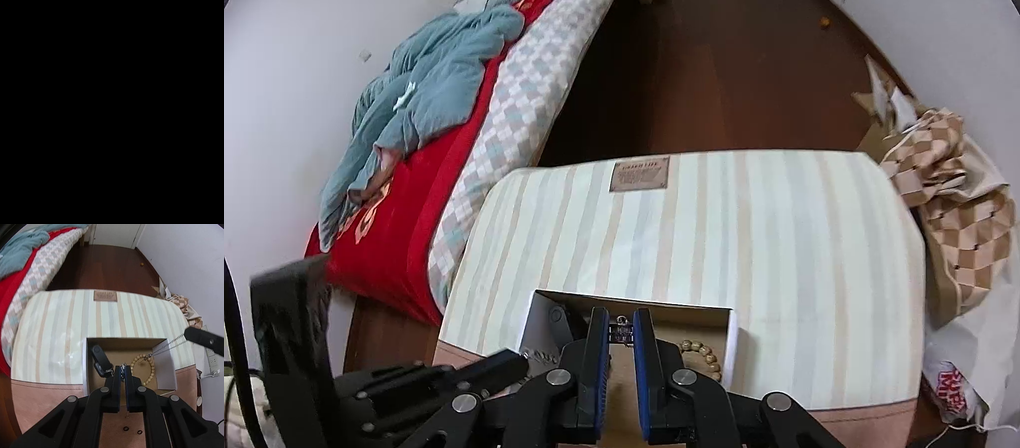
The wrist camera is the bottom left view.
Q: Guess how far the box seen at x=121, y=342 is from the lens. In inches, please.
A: ~8.7 inches
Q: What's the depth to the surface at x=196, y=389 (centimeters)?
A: ~24.8 centimeters
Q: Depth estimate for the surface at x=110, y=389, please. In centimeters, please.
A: ~8.0 centimeters
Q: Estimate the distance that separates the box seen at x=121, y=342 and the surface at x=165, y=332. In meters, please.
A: ~0.183 meters
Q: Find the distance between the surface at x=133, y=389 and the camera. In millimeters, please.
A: ~80 millimeters
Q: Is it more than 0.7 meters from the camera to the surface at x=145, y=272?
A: yes
